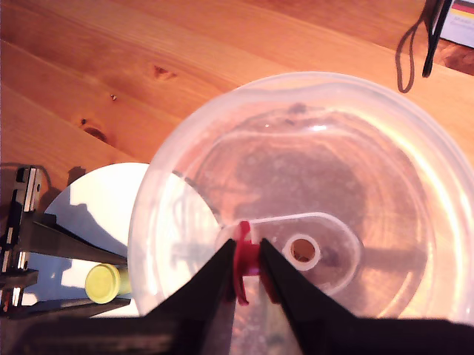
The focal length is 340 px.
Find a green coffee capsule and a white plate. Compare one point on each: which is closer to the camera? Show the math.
Green coffee capsule: at (103, 282), depth: about 26.6 cm
White plate: at (103, 203), depth: about 31.8 cm
Depths: 26.6 < 31.8
Closer to the camera: green coffee capsule
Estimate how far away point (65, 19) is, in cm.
39.6
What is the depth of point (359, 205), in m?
0.21
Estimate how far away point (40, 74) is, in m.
0.39
